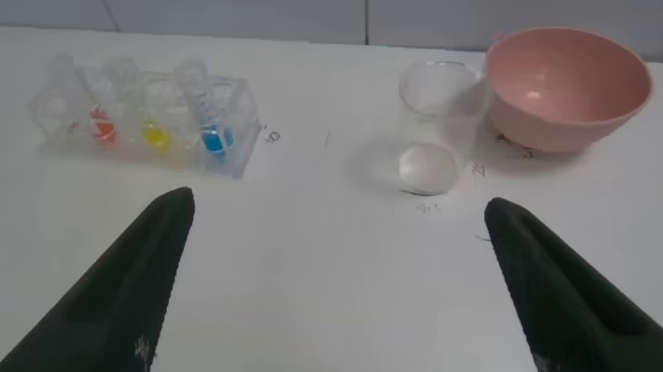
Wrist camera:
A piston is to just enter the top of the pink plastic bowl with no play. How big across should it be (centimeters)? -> 14.2 cm.
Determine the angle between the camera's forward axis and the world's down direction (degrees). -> 38 deg.
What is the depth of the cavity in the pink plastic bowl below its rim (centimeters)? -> 6.3 cm.
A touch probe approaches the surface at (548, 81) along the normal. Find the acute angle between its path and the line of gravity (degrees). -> 45 deg.
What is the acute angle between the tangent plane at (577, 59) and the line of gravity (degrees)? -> 24 deg.
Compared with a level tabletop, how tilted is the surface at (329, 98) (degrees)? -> 0 deg.
